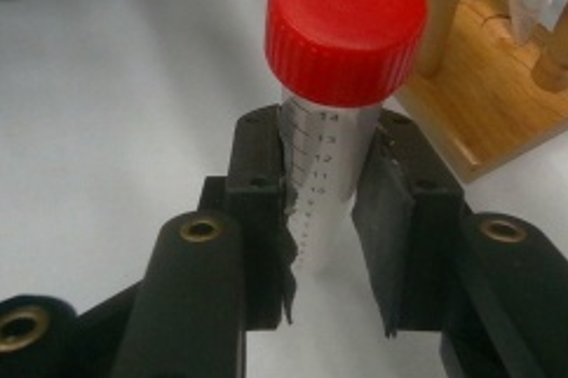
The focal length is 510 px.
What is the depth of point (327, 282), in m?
0.182
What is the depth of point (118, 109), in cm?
22.9
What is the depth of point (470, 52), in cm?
21.1
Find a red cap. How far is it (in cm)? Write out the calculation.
Location: (346, 12)
Edge pixels: (268, 7), (416, 44)
Span in pixels = sqrt((416 - 268)**2 + (44 - 7)**2) = 153 px
True span ~ 1.6 cm
Distance from the camera = focal length * true span / span in pixels = 510 * 1.6 / 153 = 5.3 cm
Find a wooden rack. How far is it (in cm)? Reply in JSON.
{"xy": [494, 95], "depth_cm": 19.9}
